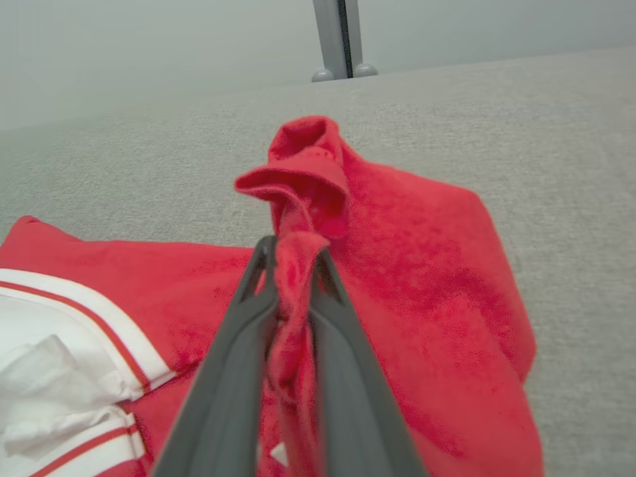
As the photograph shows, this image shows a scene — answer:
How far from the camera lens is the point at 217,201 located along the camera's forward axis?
23.9 centimetres

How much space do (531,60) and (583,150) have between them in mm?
146

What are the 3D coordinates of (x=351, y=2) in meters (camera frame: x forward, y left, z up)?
(0.536, -0.049, 0.351)

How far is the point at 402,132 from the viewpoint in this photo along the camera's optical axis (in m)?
0.257

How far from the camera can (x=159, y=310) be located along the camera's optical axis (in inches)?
6.74

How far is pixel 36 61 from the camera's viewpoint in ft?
2.164

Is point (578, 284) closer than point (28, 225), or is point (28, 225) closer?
point (578, 284)

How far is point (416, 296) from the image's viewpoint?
14.4cm

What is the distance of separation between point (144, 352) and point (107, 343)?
0.020 m

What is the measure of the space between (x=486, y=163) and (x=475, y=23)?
431mm

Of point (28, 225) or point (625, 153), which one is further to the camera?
point (28, 225)

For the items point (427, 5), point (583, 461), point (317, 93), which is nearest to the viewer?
point (583, 461)

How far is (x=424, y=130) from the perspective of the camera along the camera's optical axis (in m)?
0.256

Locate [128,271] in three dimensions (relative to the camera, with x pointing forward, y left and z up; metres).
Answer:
(0.197, 0.104, -0.018)

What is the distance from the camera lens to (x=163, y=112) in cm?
37.4

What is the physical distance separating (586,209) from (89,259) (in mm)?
269

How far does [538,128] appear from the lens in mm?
238

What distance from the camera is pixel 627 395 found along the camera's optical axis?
0.136 m

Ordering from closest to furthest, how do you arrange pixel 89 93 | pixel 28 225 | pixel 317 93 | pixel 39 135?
pixel 28 225, pixel 317 93, pixel 39 135, pixel 89 93

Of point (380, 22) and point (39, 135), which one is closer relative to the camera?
point (39, 135)

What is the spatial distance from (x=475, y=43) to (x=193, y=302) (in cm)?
58.3

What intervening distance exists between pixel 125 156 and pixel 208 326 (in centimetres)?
21.7

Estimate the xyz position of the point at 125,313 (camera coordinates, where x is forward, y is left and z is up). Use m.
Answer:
(0.173, 0.093, -0.036)
